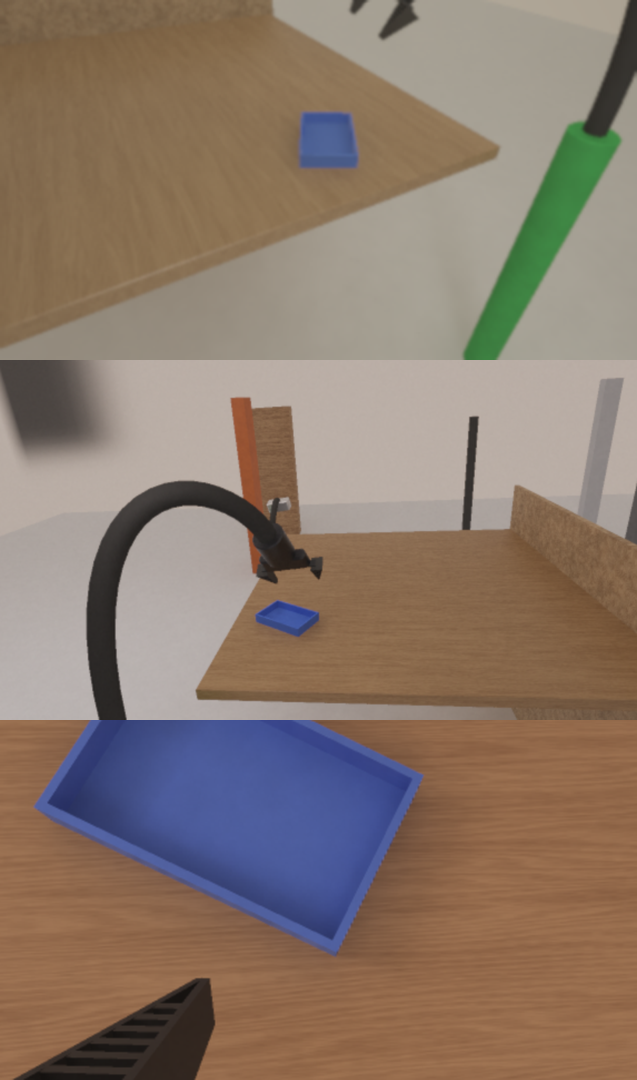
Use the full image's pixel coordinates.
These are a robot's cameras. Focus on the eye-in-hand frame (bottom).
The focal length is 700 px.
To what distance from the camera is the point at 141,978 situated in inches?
13.80

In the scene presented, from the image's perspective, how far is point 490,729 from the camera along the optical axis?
37.0 centimetres

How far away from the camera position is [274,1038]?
0.345 meters

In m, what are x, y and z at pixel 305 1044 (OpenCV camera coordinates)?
(-0.005, 0.068, 0.345)

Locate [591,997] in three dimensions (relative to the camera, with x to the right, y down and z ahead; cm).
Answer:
(13.8, 5.0, 34.7)

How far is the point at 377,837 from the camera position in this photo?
358 mm

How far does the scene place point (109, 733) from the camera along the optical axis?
36.0 centimetres

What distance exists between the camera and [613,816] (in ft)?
1.188

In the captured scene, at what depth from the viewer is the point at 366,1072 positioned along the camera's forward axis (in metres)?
0.343

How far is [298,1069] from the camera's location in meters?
0.343

